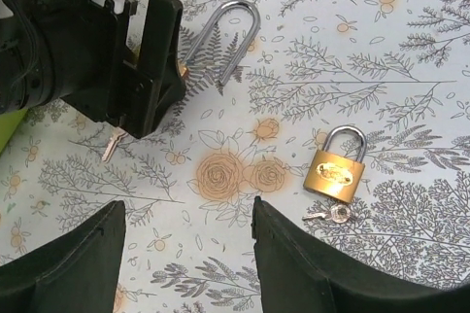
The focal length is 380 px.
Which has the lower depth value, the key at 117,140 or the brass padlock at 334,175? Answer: The brass padlock.
